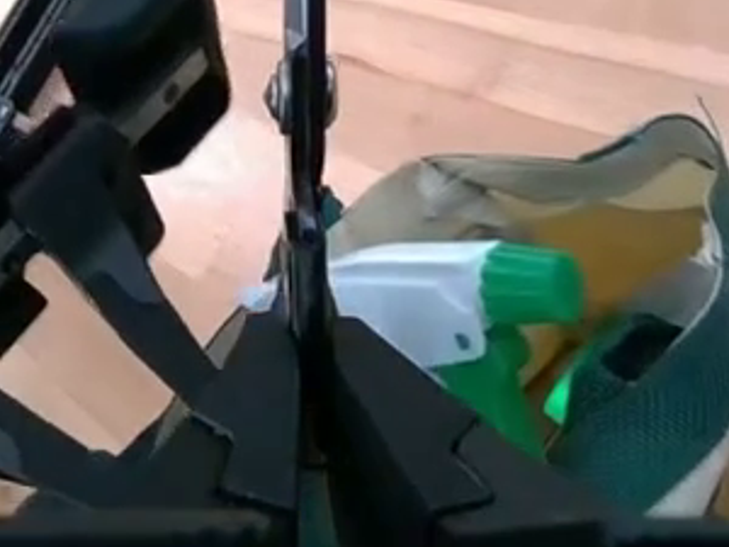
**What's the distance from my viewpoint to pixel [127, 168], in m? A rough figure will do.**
approx. 0.17 metres

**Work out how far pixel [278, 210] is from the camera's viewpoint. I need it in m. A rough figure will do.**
approx. 0.41 metres

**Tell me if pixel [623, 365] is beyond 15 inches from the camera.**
no

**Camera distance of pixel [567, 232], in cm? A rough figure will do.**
approx. 18 centimetres

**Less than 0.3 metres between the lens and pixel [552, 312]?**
yes

